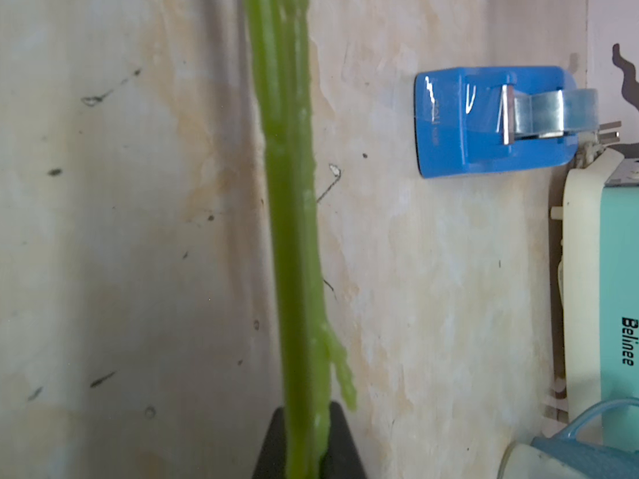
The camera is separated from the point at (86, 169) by 9.5 cm.
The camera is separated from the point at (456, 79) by 18.3 cm.
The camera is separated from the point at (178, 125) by 11.0 cm.
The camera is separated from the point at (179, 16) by 10.8 cm.
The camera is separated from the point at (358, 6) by 16.3 cm.
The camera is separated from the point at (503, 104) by 17.7 cm.
